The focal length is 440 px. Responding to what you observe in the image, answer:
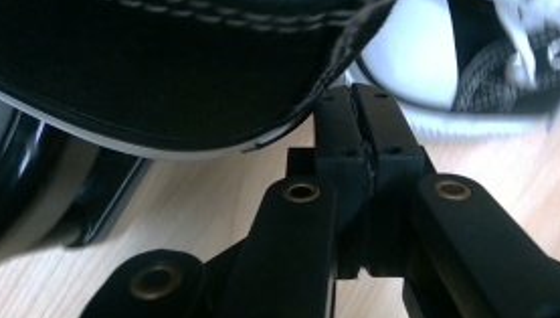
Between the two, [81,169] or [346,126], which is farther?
[81,169]

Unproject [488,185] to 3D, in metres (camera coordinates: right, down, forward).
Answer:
(0.100, 0.013, 0.205)

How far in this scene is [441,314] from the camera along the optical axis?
74 millimetres

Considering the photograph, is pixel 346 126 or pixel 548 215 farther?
pixel 548 215

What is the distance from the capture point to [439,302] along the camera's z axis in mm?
75

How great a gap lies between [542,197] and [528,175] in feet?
0.041

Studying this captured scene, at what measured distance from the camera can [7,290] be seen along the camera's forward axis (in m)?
0.224

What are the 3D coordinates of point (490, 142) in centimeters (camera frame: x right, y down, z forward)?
(10.2, -0.8, 20.5)

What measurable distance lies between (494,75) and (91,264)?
0.199 metres

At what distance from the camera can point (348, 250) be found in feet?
0.293

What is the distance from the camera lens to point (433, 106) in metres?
0.167

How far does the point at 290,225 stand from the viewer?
0.229 ft

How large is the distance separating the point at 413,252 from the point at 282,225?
0.030 metres

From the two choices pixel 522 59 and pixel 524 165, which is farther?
pixel 524 165

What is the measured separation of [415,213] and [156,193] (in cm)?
16.4

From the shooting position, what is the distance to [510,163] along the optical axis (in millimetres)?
204

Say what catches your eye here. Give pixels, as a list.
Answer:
- heel collar [140,37]

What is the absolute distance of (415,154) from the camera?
3.32 inches
